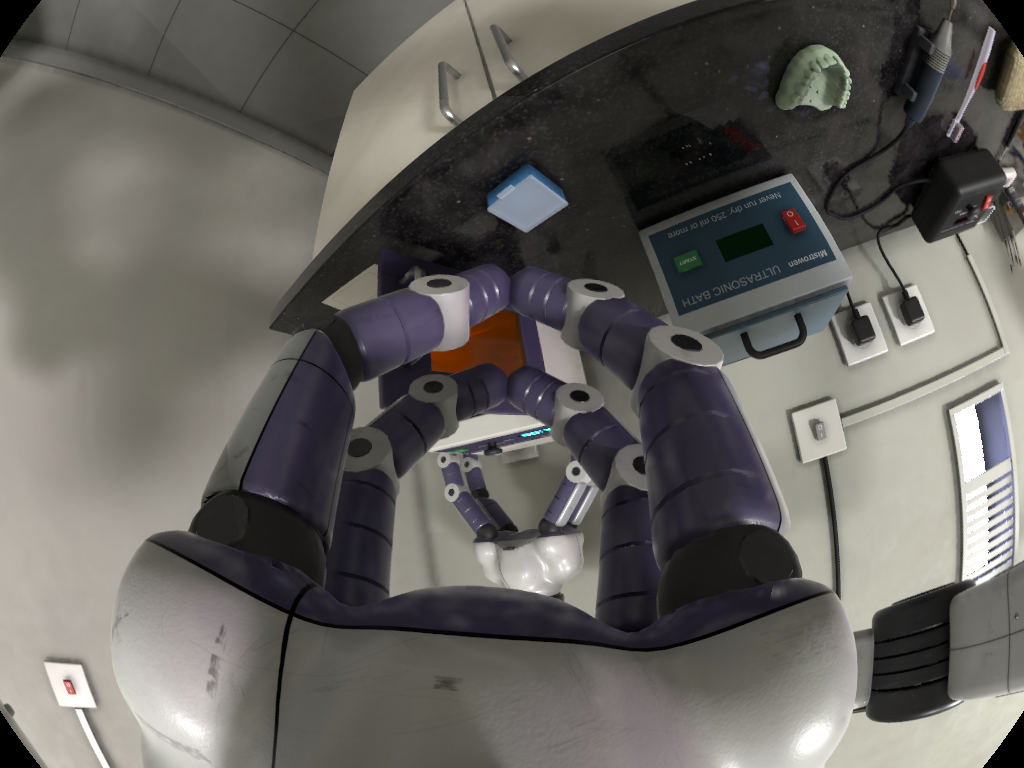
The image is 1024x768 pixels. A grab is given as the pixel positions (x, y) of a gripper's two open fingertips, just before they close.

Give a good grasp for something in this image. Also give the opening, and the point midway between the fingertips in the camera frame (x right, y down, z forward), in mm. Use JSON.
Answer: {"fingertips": [[484, 209], [566, 178]], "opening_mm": 77, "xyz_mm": [11, -164, 286]}

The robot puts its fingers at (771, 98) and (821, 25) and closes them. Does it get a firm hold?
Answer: No

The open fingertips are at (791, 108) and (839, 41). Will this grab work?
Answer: Yes

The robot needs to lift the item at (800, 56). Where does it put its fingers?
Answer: [[781, 115], [838, 48]]

